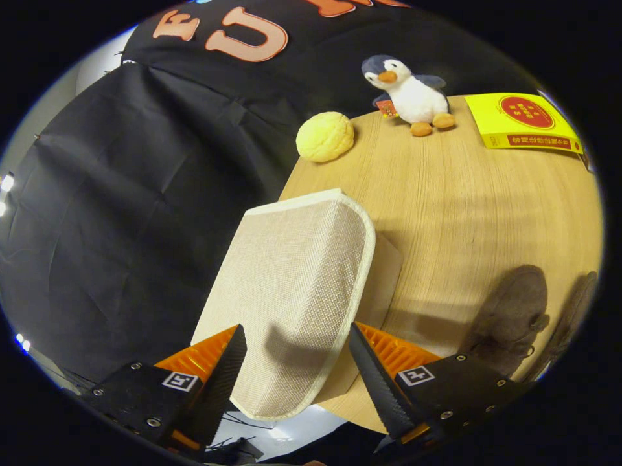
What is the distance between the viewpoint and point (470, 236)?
23.1 centimetres

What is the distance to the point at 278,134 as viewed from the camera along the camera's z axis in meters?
0.92

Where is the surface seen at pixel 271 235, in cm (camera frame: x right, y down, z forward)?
(-4.2, 0.3, 22.7)

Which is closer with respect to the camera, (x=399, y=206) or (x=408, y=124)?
(x=399, y=206)

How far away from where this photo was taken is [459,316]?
19.5cm

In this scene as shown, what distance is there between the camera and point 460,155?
11.17 inches

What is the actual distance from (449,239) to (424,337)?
15.5 cm

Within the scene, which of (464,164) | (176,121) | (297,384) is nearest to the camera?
(297,384)

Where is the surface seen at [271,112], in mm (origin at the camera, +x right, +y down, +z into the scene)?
(-171, -646, 829)

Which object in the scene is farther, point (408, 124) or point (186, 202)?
point (186, 202)

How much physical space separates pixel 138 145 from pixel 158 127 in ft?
0.41

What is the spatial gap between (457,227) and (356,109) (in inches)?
26.74

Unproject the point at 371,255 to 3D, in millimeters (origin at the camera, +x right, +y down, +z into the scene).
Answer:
(53, 22, 178)

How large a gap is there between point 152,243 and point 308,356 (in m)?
0.82

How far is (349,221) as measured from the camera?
17.9 cm

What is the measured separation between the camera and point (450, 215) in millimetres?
267

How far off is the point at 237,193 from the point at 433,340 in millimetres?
943

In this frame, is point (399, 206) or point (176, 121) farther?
point (176, 121)

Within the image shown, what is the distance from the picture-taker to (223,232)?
88.2 cm

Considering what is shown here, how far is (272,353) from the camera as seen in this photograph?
0.459ft

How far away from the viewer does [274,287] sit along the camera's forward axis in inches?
7.08

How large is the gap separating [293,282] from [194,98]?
1.04 meters

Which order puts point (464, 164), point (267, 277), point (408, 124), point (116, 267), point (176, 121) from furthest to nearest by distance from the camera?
point (176, 121) → point (116, 267) → point (408, 124) → point (464, 164) → point (267, 277)
